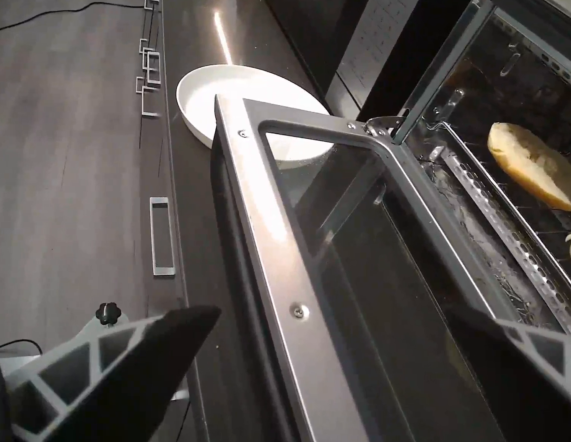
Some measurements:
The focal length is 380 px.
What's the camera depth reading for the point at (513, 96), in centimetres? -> 29.3
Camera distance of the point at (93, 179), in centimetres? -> 138.9
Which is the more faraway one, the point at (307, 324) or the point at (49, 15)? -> point at (49, 15)
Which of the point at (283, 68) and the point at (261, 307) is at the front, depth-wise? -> point at (261, 307)
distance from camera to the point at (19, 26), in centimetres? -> 190.7
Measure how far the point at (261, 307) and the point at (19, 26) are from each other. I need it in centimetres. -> 250.8
